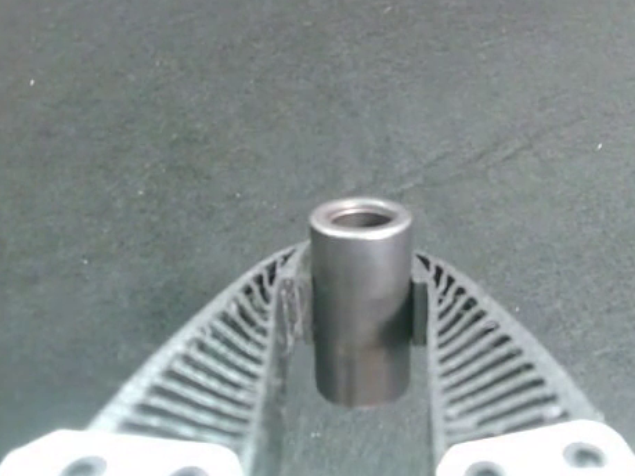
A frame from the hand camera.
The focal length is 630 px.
open gripper how much for the upright dark sleeve, in cm? Reply in plain English.
=> Close to 1.9 centimetres.
How long is the upright dark sleeve physically, in cm? Reply in plain English.
=> 4.0 centimetres.
What distance separates the upright dark sleeve from the camera, in cm? Reply in plain English.
=> Estimated at 11.6 centimetres.
